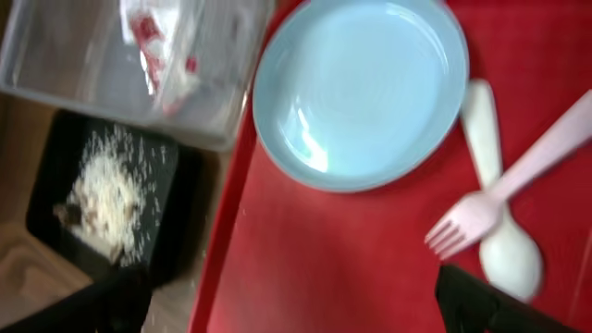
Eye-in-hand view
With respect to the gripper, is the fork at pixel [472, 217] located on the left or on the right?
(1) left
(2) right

2

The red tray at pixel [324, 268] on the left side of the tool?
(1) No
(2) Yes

1

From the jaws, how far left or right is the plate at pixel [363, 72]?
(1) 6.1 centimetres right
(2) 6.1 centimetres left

1

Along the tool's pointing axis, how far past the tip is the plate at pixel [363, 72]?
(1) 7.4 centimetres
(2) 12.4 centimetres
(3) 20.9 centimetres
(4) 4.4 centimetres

3

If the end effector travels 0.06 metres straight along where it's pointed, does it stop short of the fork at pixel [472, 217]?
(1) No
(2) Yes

2

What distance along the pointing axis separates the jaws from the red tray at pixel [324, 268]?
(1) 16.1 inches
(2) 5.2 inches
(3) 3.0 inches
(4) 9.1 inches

2

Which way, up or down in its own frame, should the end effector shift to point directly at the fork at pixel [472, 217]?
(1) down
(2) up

1

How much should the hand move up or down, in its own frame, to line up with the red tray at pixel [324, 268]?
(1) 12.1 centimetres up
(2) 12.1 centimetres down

2

